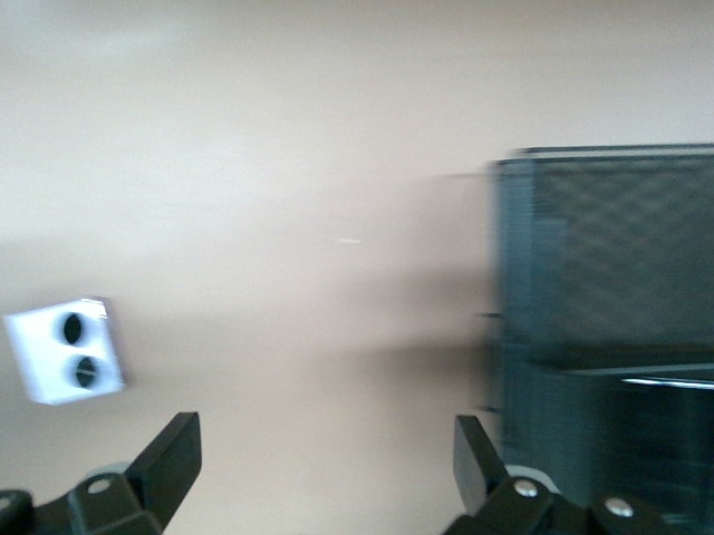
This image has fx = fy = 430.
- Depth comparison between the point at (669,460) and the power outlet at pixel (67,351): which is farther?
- the power outlet at pixel (67,351)
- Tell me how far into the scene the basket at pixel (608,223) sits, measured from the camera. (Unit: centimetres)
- about 38.2 cm
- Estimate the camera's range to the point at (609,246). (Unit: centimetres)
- about 38.4 cm
